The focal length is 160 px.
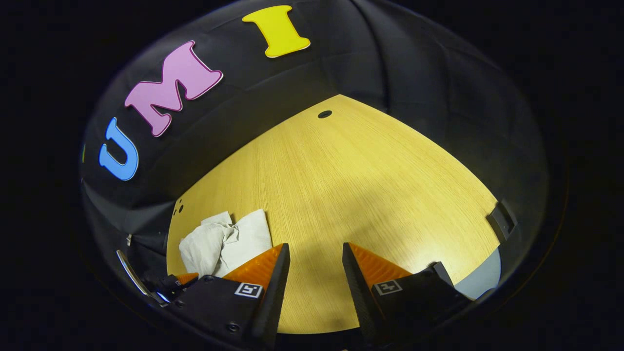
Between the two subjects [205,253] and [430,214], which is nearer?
[430,214]

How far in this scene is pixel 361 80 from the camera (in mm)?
525

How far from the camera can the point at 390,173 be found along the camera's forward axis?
0.268 m

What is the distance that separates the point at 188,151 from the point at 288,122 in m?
0.466

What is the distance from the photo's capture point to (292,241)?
26.6cm

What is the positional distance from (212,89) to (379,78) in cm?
66.7

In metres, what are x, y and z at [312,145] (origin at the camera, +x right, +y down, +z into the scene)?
(-0.002, -0.111, 0.439)

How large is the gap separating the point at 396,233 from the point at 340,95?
639 mm

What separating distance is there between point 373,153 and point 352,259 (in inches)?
10.66

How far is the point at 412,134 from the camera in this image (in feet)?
0.984

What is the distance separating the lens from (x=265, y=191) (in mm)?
394

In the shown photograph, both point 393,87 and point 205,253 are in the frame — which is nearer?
point 205,253

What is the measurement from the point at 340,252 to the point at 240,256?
20.8 cm

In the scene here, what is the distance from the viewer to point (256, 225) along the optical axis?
302mm

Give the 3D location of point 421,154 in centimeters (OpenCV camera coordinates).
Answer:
(21.9, -5.7, 25.9)

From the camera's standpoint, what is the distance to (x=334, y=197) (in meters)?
0.292

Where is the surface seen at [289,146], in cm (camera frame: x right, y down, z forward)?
(-7.6, -11.9, 48.4)

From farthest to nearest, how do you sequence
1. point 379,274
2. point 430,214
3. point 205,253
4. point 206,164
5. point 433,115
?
point 206,164 > point 433,115 > point 205,253 > point 430,214 > point 379,274

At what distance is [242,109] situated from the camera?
0.489 metres

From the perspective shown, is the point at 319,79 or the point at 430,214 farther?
the point at 319,79

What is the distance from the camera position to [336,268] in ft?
0.665

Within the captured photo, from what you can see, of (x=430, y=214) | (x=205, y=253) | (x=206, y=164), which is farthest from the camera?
(x=206, y=164)

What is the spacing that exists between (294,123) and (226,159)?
1.208ft
